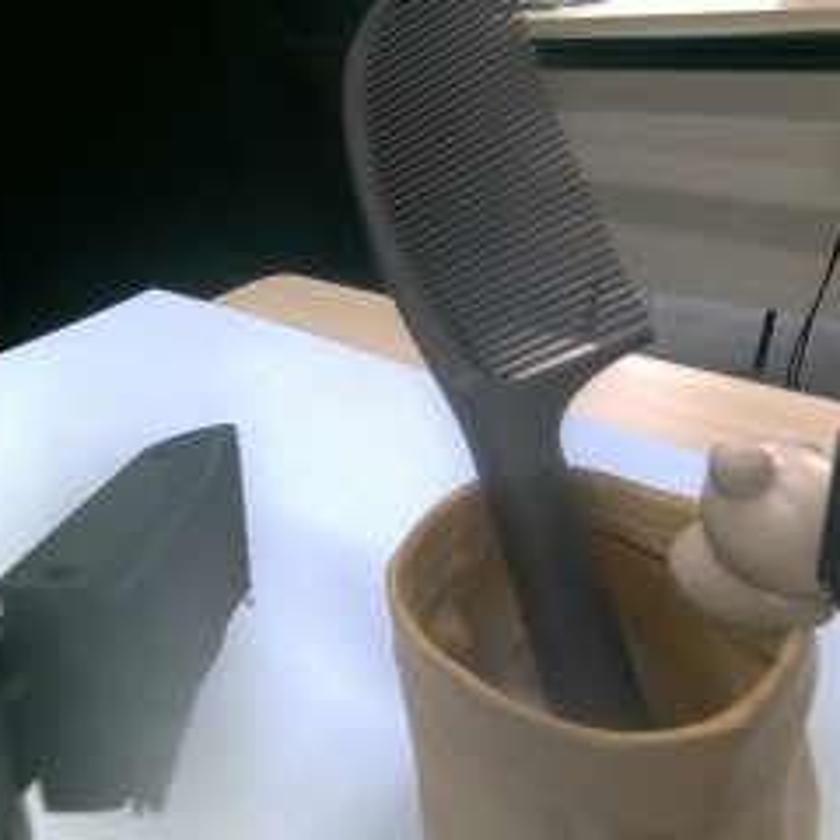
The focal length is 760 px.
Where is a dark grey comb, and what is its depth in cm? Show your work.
Location: (519, 306)
Endpoints: (446, 390), (642, 313)
Apparent size = sqrt((642 - 446)**2 + (390 - 313)**2) = 211 px
Actual size ~ 4.3 cm
Depth = focal length * actual size / apparent size = 760 * 4.3 / 211 = 15.5 cm
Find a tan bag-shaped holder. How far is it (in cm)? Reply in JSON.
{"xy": [530, 778], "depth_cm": 12.0}
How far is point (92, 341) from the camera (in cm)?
44.8
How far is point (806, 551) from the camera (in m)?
0.118
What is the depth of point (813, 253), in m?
1.295
